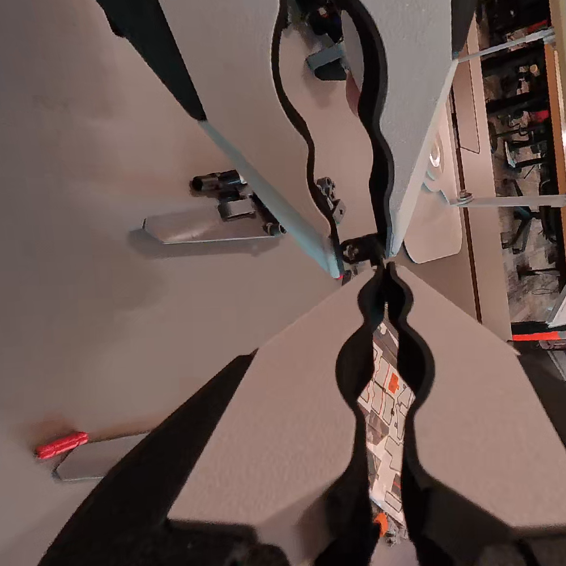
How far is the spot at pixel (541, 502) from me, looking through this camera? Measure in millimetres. 58 mm
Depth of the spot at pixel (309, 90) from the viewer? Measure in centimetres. 33.0 cm
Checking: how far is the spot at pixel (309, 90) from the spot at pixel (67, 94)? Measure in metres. 0.170 m
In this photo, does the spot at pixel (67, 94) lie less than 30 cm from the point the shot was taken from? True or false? true
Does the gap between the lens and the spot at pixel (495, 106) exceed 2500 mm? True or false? false
